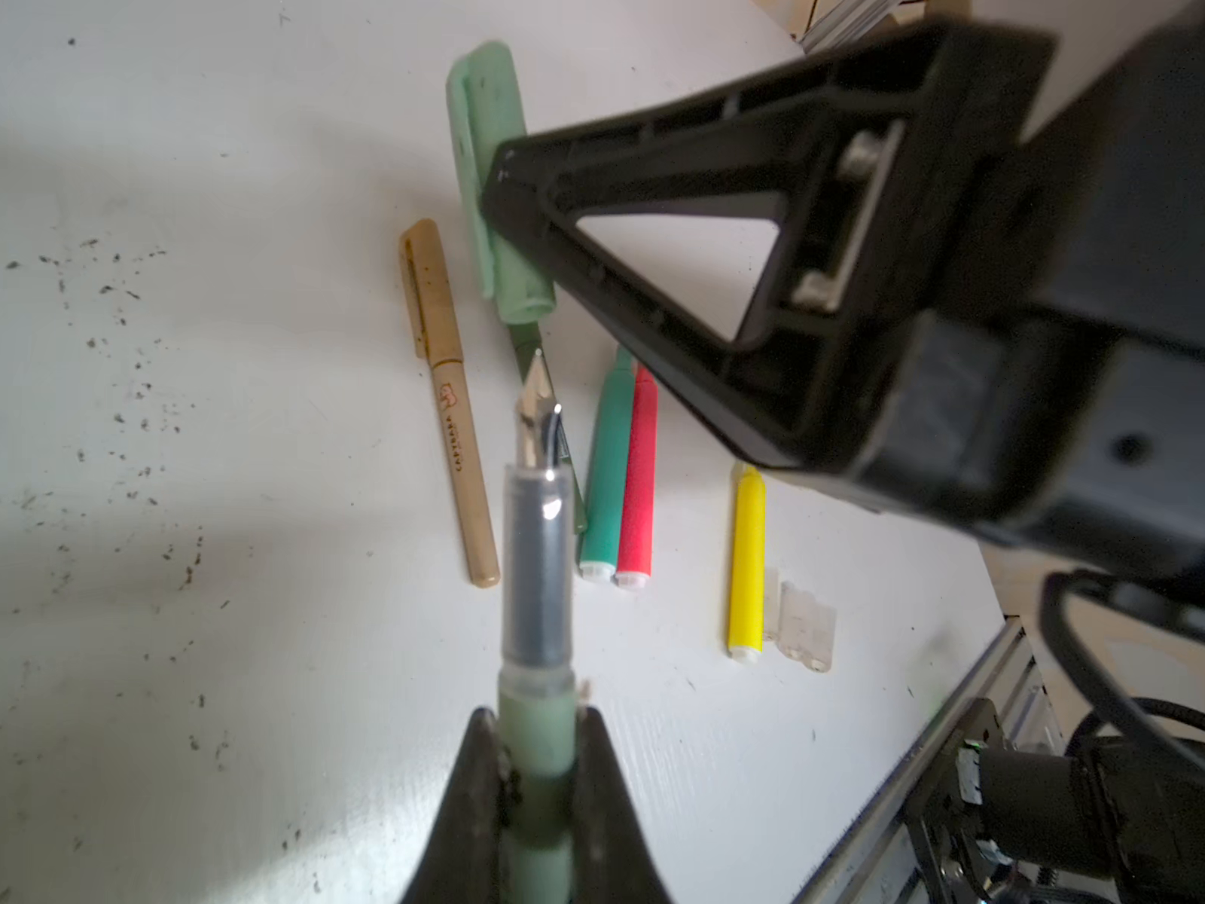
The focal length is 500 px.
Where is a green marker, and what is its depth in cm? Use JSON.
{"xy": [615, 403], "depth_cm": 24.3}
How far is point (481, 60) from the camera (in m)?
0.12
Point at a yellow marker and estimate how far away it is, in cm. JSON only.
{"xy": [745, 591], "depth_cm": 26.2}
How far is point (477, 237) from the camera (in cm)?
13.0
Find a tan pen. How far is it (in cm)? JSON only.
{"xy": [419, 249], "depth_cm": 19.6}
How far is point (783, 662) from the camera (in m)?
0.28
